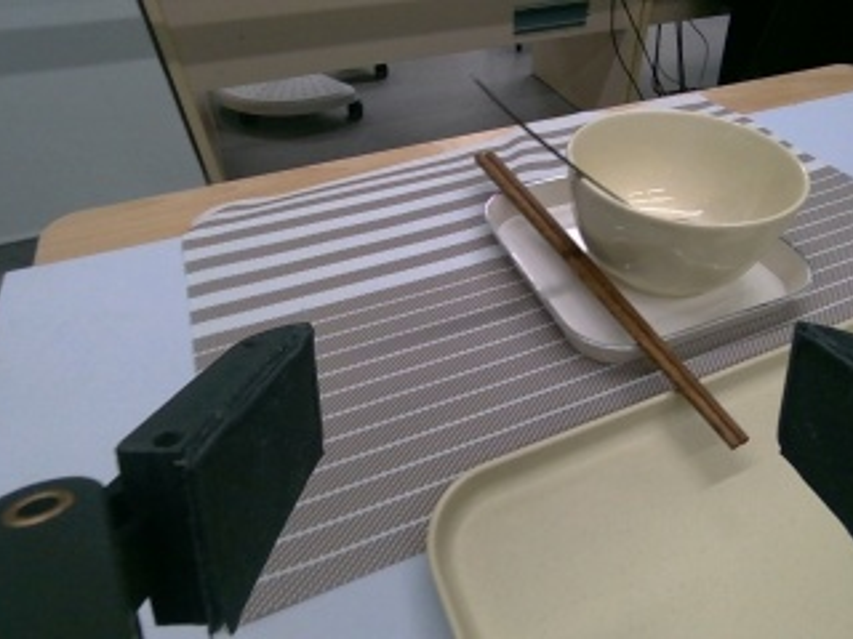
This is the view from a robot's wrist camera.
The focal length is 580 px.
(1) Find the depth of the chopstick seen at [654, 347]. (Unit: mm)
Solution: About 261 millimetres
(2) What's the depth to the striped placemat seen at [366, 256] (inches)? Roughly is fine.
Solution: About 14 inches
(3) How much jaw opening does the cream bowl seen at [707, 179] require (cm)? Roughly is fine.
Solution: About 11 centimetres
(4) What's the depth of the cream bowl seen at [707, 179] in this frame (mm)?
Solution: About 340 millimetres
